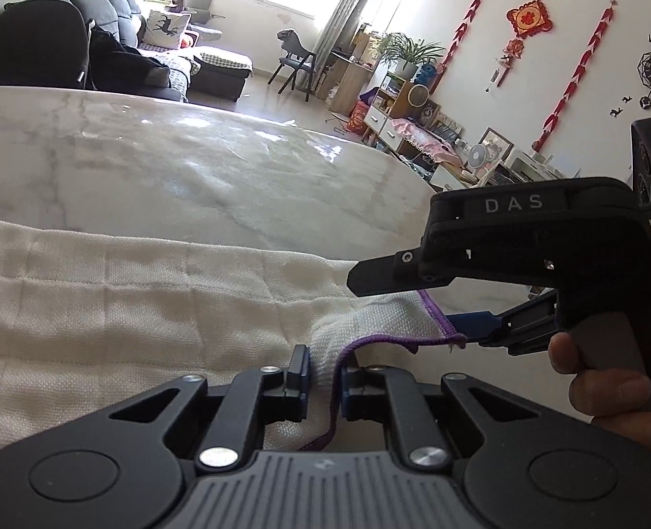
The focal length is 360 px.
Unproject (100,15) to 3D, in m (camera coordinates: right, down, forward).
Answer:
(-1.221, -1.365, 1.291)

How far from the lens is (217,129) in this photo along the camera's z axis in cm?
39.2

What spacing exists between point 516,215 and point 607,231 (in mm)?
34

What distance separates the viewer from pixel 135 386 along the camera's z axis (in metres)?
0.131

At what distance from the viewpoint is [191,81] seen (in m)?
2.696

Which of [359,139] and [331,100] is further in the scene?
[331,100]

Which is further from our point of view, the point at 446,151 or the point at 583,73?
the point at 446,151

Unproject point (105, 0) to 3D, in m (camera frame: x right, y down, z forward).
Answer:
(-1.304, -1.575, 1.371)

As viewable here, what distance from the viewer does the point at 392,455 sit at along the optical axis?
0.059 m

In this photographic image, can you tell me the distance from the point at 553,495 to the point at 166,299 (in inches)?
7.22

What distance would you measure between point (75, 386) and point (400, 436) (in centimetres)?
13.5

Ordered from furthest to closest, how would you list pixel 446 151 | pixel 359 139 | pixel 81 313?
1. pixel 359 139
2. pixel 446 151
3. pixel 81 313

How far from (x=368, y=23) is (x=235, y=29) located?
5.919 feet

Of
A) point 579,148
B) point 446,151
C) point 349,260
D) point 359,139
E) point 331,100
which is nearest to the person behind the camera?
point 349,260

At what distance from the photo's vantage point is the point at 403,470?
0.056m

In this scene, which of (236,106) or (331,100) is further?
(331,100)

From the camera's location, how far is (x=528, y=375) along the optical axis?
0.263 m

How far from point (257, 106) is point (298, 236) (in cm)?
335.2

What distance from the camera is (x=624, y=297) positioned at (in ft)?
0.328

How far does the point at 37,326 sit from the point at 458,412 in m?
0.177

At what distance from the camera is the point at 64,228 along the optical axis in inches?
7.22

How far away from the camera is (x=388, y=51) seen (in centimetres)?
326.6

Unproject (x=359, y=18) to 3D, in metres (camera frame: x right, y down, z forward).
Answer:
(0.472, -3.424, 4.089)
